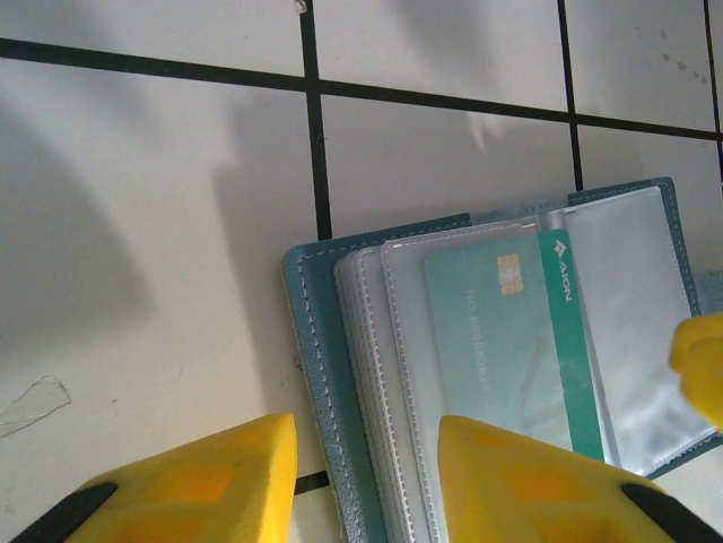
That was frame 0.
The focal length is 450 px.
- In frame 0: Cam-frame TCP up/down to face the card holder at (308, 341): Up.
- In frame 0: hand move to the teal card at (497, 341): 3.7 cm to the right, 0.0 cm up and 3.5 cm forward.
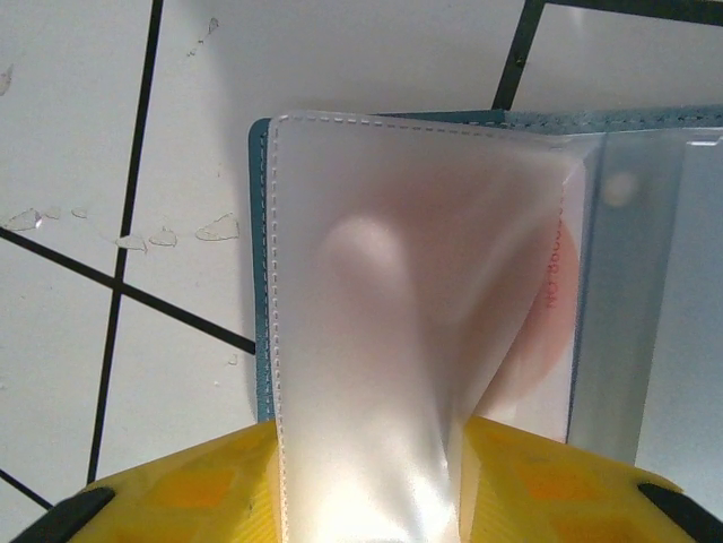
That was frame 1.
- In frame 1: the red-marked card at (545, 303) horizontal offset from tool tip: 3.6 cm to the right.
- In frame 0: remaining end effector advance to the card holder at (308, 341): 1.6 cm.
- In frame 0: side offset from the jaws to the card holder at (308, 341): 1.3 cm to the left.
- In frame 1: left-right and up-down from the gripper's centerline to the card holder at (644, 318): 5.5 cm to the right and 2.5 cm up.
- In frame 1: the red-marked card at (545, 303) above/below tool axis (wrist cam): 2.6 cm up.
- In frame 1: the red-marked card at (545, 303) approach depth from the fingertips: 1.2 cm.
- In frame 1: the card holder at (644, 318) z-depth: 8.8 cm.
